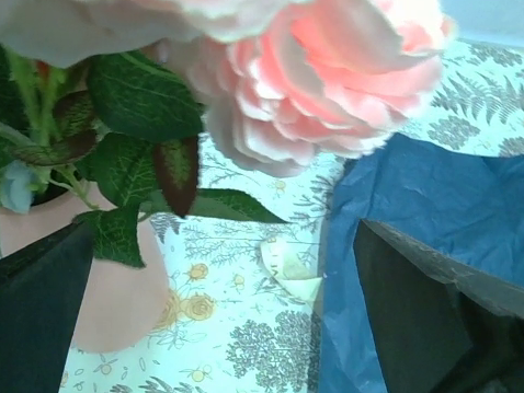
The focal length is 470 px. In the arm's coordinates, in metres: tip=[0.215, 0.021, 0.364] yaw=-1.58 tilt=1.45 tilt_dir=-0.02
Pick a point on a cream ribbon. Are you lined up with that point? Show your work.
Cream ribbon: pixel (289, 272)
Going straight down, the gripper lands at: (222, 231)
Offset right in the picture ~ 0.088 m
Offset up in the picture ~ 0.123 m (measured parallel to the ground, though from here the point appears below the landing spot)
Picture right, in the arm's axes = (cos(yaw), sin(yaw)) = (cos(-1.58), sin(-1.58)) = (-0.009, -1.000)
Picture up, in the arm's axes = (-sin(yaw), cos(yaw)) = (1.000, -0.009)
Move = offset right * picture right + offset up * picture up = 0.088 * (-0.009, -1.000) + 0.123 * (1.000, -0.009) = (0.122, -0.089) m
Target = tip + move = (0.215, 0.021) + (0.122, -0.089) = (0.337, -0.068) m
Length of the move = sqrt(0.122**2 + (-0.089)**2) = 0.151 m
Lined up (within 0.02 m)? 0.151 >= 0.02, so no
